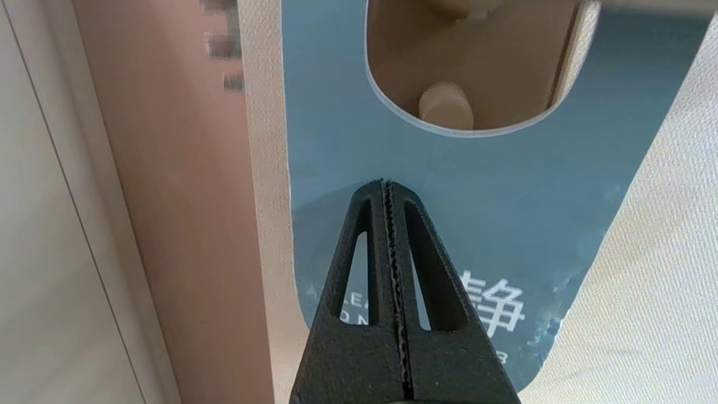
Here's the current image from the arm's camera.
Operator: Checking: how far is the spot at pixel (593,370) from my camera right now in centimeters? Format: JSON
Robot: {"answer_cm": 22.5}
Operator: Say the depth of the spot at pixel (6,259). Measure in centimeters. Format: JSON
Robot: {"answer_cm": 34.8}
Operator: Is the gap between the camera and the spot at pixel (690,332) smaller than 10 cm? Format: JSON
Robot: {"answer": false}
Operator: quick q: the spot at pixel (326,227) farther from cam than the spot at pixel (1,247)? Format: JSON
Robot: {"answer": false}
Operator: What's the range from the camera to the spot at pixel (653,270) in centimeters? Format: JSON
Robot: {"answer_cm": 18.8}
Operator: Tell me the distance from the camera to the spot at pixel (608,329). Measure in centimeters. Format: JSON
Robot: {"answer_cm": 20.9}
